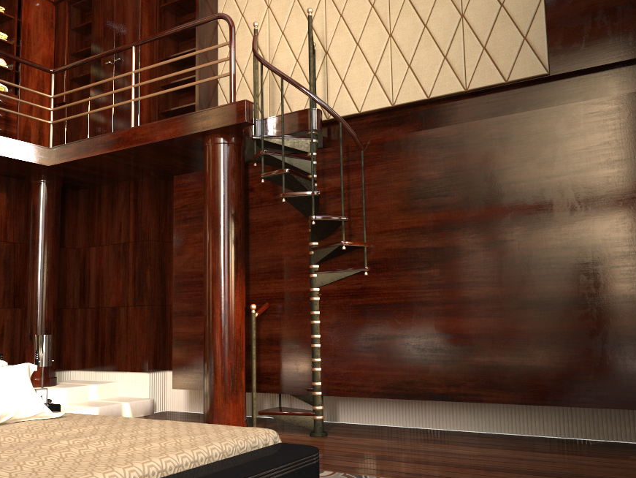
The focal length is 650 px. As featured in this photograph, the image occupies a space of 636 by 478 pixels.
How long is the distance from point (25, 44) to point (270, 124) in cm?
317

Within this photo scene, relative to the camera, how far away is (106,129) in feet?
20.6

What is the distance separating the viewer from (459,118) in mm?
4932

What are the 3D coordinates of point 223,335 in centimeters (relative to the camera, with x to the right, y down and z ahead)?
(-68, 69, 466)

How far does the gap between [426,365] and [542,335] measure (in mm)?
770

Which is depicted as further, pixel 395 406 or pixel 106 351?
pixel 106 351

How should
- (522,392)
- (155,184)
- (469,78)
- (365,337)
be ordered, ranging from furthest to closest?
(155,184) > (469,78) > (365,337) > (522,392)

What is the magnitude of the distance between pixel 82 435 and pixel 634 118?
329cm

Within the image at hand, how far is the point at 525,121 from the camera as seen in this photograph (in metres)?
4.00

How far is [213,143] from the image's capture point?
484 centimetres

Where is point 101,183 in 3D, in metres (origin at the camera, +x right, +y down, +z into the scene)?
(-2.14, -0.55, 6.46)

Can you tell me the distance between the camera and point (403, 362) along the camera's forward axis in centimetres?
428

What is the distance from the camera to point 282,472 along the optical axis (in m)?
2.17

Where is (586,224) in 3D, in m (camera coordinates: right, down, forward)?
(1.57, -0.08, 3.75)

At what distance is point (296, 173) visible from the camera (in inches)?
177

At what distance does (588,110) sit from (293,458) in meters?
2.75

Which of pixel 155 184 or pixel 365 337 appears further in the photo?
pixel 155 184

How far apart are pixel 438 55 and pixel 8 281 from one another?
4305mm

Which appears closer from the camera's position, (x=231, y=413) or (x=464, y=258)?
(x=464, y=258)

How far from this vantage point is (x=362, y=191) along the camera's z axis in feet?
14.9

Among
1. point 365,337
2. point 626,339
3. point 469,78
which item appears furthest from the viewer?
point 469,78

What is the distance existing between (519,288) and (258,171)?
2218 mm

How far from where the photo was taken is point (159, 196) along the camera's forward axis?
625 cm
